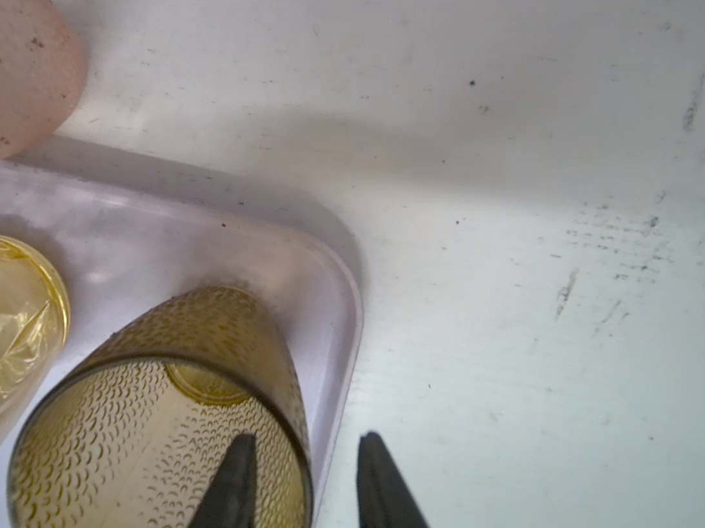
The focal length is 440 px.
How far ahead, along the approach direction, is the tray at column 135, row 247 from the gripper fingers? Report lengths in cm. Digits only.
8.7
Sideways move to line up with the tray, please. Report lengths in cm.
6.6 left
